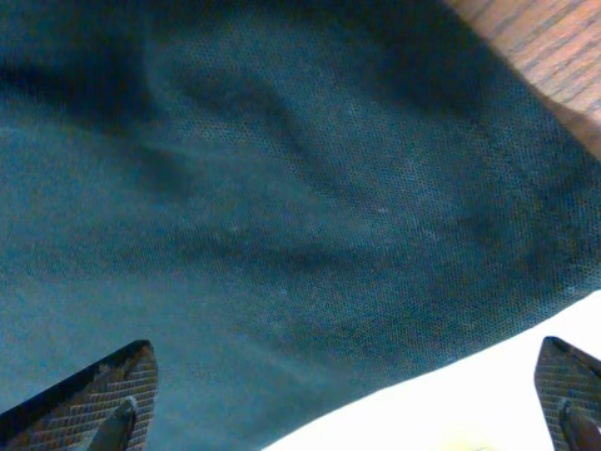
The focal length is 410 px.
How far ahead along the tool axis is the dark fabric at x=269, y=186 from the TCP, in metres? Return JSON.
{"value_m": 0.039}
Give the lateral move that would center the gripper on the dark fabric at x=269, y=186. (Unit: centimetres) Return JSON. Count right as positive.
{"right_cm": -2.1}
